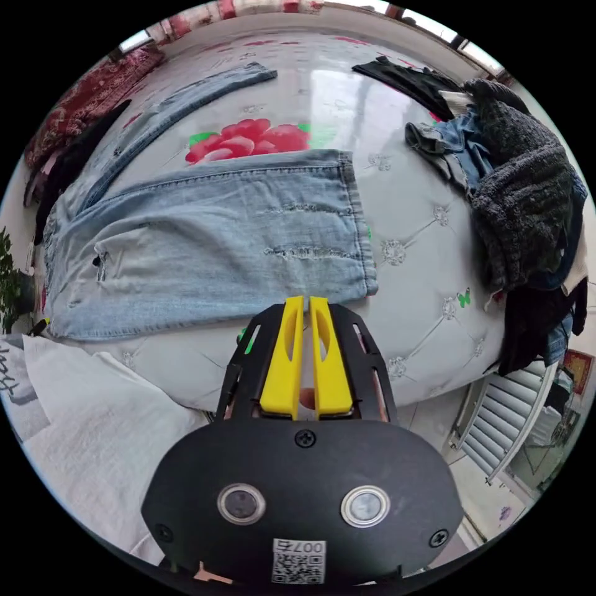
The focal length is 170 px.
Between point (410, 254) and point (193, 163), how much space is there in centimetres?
35.3

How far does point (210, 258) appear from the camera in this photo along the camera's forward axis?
18.6 cm

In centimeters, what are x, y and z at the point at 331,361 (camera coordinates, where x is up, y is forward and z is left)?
(-2.6, 7.5, -1.5)

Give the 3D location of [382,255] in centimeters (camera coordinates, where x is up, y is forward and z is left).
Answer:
(6.1, 19.9, -10.5)

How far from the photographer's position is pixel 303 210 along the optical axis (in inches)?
7.33

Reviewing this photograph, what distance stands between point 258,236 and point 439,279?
0.253 meters

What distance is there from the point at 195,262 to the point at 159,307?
3.20 inches

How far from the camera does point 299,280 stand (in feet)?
0.619

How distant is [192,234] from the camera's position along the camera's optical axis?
0.592 feet

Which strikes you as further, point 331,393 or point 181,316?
point 181,316

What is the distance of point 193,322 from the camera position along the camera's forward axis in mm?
191

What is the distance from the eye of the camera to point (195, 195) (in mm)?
180

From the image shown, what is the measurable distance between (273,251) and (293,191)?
0.080 meters

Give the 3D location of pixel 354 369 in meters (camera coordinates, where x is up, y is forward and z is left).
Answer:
(-0.028, 0.071, -0.024)

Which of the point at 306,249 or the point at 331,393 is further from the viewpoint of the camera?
the point at 306,249

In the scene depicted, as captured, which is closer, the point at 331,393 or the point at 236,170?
the point at 331,393

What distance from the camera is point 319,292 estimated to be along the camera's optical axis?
0.189 meters

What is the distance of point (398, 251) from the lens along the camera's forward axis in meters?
0.199

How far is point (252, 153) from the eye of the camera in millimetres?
192

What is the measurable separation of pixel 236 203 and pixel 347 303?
0.182 metres

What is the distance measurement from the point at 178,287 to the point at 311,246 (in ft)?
0.564
